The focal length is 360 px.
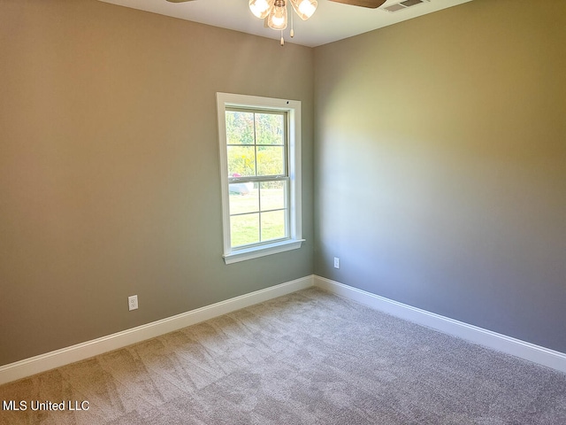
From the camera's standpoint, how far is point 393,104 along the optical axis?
3.25m

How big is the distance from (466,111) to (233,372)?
2.58 metres

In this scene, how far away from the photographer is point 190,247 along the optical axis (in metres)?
3.21

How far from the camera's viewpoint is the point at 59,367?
8.61ft

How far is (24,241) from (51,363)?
901 mm

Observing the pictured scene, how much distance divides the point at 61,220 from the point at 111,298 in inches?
27.8

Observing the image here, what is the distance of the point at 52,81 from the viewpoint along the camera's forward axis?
2.45 m

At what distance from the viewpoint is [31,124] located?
7.86ft

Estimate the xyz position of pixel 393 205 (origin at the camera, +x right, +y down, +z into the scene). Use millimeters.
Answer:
(1016, -61, 3336)

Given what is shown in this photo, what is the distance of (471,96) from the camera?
108 inches

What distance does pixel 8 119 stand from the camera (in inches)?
91.4

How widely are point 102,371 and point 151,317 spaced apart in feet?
1.87

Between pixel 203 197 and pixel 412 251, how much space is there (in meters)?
1.92

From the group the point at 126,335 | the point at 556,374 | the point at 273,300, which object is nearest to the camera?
the point at 556,374

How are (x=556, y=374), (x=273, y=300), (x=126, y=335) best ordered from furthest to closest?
(x=273, y=300), (x=126, y=335), (x=556, y=374)

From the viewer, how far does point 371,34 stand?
3312mm

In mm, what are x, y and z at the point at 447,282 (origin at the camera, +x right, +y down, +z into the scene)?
(1375, 582, 3053)

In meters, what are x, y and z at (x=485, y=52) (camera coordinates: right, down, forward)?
(1.47, -1.16, 2.65)

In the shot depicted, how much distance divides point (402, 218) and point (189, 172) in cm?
193

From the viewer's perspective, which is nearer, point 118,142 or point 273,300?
point 118,142

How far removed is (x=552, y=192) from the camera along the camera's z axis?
2.45 metres

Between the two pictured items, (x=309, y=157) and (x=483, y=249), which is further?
(x=309, y=157)
